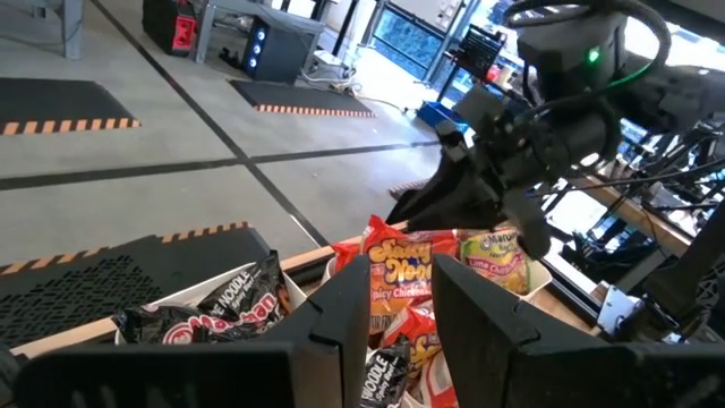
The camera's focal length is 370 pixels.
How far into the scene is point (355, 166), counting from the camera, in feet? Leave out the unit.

9.1

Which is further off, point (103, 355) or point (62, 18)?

point (62, 18)

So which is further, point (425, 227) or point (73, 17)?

point (73, 17)

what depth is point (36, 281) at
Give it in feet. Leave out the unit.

1.9

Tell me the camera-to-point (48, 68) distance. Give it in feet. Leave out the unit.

6.9

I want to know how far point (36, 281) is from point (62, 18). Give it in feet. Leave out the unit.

7.9

